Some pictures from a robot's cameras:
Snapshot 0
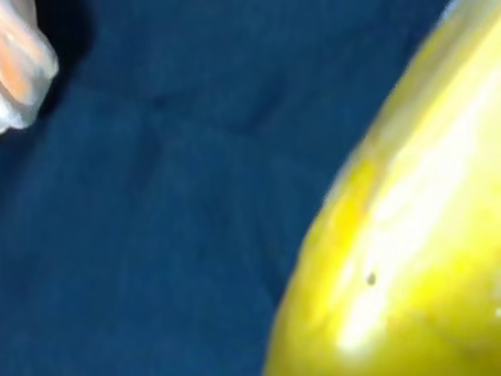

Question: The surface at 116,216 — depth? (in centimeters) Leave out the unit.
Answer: 31.1

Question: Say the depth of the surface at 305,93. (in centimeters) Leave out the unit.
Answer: 29.8

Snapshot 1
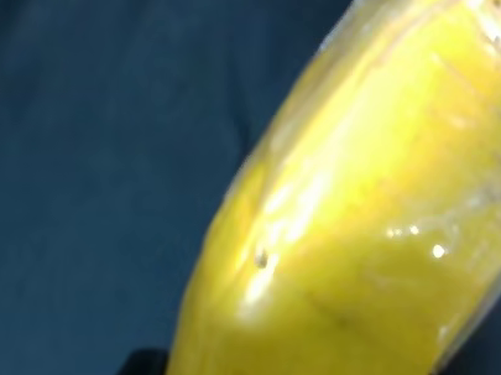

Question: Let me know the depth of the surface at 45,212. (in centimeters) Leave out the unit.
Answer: 29.2

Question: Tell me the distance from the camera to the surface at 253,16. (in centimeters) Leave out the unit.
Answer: 28.1

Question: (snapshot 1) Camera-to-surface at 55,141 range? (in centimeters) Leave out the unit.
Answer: 28.9

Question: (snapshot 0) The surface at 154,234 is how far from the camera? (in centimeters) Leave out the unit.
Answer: 30.9

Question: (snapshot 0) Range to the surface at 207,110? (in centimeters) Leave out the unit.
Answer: 30.4

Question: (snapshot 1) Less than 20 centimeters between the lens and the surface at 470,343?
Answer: no

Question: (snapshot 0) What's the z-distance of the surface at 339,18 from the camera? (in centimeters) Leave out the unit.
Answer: 29.5

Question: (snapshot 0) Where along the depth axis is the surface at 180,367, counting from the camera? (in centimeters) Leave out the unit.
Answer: 30.9

